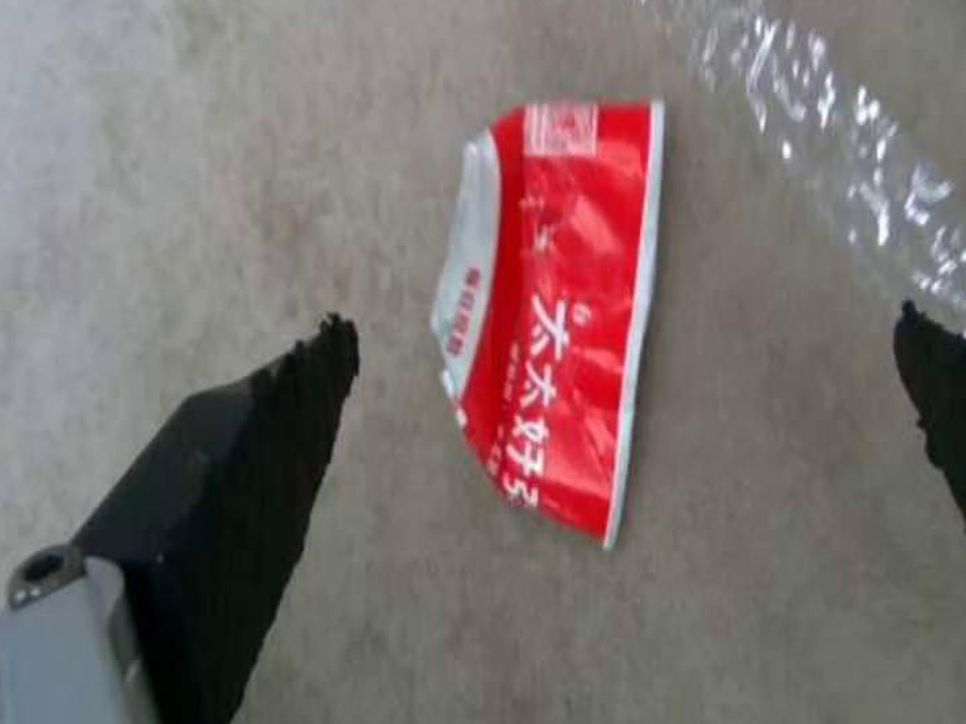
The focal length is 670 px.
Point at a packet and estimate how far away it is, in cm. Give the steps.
Pixel: (554, 310)
Edges: (435, 298), (647, 327)
Apparent size = √((647 - 435)² + (327 - 298)²) = 214 px
True size ≈ 9.5 cm
Distance from the camera = focal length × true size / apparent size = 670 × 9.5 / 214 = 29.7 cm
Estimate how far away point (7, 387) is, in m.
0.504
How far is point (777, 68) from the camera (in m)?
0.303
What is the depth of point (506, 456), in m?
0.307
